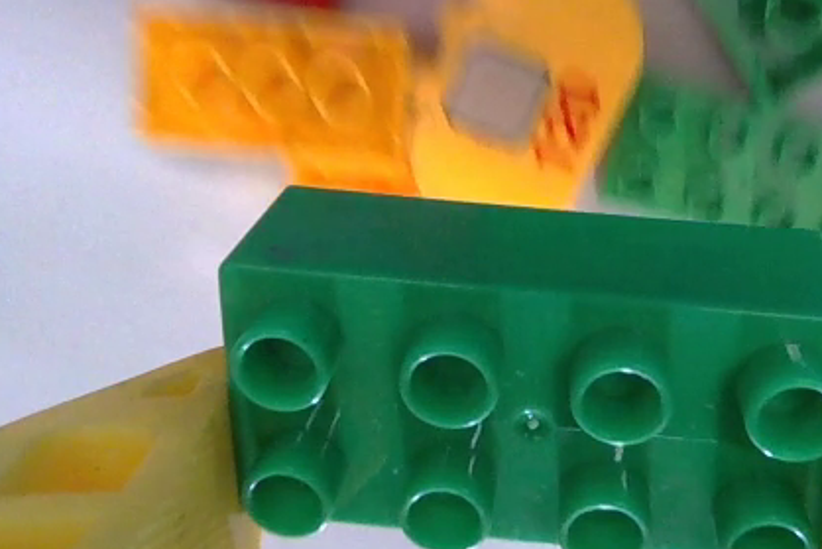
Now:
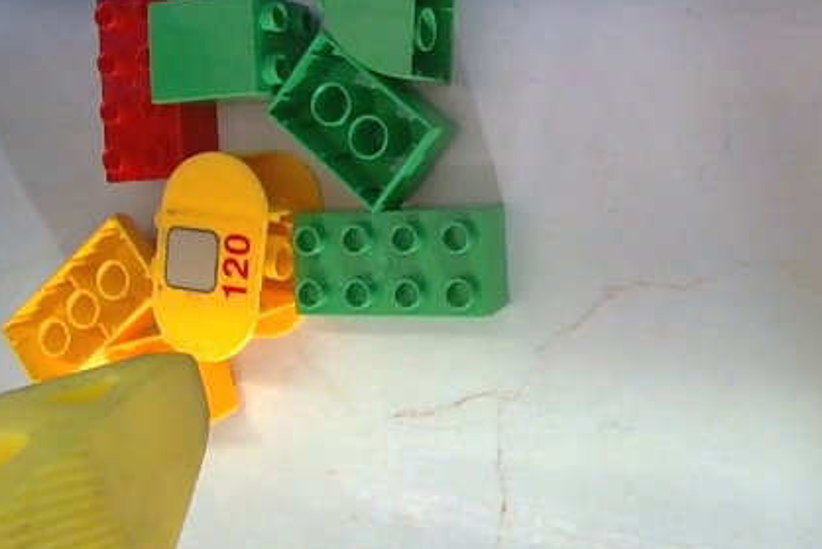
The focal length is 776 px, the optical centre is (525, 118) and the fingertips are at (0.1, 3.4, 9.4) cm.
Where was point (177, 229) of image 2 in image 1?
[489, 48]
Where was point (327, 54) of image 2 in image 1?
out of view
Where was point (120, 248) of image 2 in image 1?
[367, 46]
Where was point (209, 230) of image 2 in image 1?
[539, 67]
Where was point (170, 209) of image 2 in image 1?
[484, 18]
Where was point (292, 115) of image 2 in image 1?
out of view
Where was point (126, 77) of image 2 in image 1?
out of view
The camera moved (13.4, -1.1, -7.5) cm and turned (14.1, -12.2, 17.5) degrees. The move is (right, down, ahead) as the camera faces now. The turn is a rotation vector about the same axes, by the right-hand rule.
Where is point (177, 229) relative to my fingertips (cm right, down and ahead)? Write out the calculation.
In image 1: (489, 48)
Lens distortion: small
With the camera's turn undone = (489, 48) rotated by (-14.1, 12.2, -17.5) degrees = (664, 227)
Shift in x = 664 - 177 = 487 px
Pixels from centre = 664 - 525 = 139 px
Depth = (focal length × move right - pixels from centre × move ahead) / shift = (776 × 13.4 - 139 × (-7.5)) / 487 = (10398.4 - (-1042.5)) / 487 = 11440.9 / 487 = 23.5 cm
Right of the camera = (x - centre x) × depth / focal length = (177 - 525) × 23.5 / 776 = -10.5 cm
Down from the camera = (y - centre y) × depth / focal length = (229 - 118) × 23.5 / 776 = 3.4 cm
Offset = (right, down, depth) - fingertips = (-10.5, 3.4, 23.5) - (0.1, 3.4, 9.4) = (-10.6, 0.0, 14.1) cm
Between the fingers? no
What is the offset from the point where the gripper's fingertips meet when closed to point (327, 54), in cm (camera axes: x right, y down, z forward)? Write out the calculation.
In image 1: out of view, so can't triangulate
Depth by eye ≈ 23.7 cm
Right of the camera = (x - centre x) × depth / focal length = (327 - 525) × 23.7 / 776 = -6.0 cm
Down from the camera = (y - centre y) × depth / focal length = (54 - 118) × 23.7 / 776 = -2.0 cm
Offset = (right, down, depth) - fingertips = (-6.0, -2.0, 23.7) - (0.1, 3.4, 9.4) = (-6.1, -5.4, 14.3) cm
Between the fingers? no
